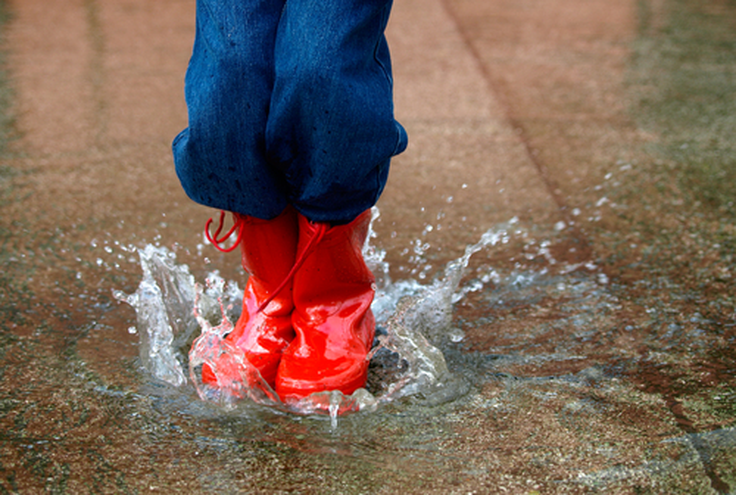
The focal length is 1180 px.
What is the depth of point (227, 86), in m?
0.994
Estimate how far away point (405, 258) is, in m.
1.337
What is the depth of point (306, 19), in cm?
99.0
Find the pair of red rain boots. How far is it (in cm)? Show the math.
Pixel: (303, 304)
Opposite edges: (293, 209), (309, 394)
Size in the image = √((309 − 293)² + (394 − 209)²) = 186 px
True size ≈ 17.0 cm
Distance from the camera = focal length × true size ÷ size in the image = 1180 × 17.0 ÷ 186 = 107.8 cm
